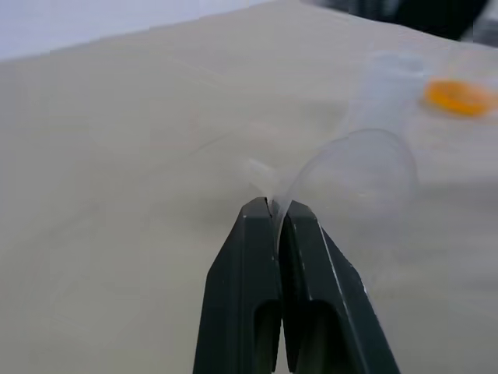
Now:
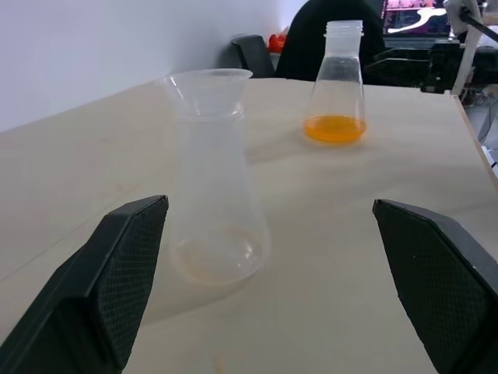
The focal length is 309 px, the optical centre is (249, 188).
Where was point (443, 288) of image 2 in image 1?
on the gripper
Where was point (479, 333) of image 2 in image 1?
on the gripper
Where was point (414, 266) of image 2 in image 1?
on the gripper
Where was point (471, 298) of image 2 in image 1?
on the gripper
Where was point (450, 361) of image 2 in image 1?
on the gripper
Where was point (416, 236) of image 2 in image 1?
on the gripper
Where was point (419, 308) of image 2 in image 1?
on the gripper
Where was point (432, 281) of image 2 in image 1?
on the gripper
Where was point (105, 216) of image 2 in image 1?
on the gripper
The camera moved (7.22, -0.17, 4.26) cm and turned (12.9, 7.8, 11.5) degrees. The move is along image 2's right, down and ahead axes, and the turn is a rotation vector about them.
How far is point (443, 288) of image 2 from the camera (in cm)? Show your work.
In image 1: it moves with the camera, so can't triangulate
Estimated depth ≈ 6.7 cm
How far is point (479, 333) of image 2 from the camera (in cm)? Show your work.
In image 1: it moves with the camera, so can't triangulate
Estimated depth ≈ 5.9 cm
